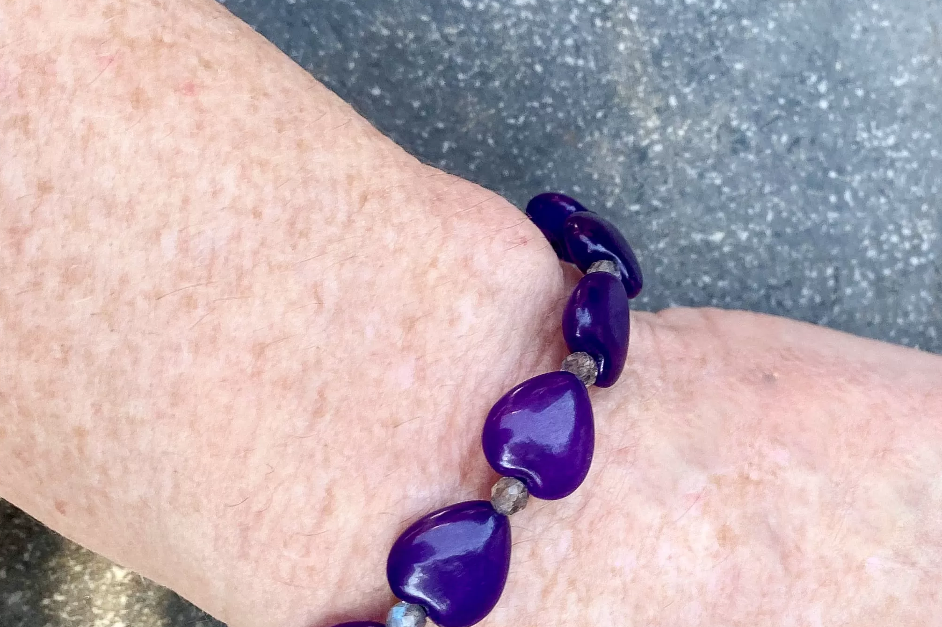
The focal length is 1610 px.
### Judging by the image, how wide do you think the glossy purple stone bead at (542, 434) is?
1.4 cm

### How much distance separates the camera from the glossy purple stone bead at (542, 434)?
17.7 cm

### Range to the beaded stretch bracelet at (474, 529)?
17.7 cm

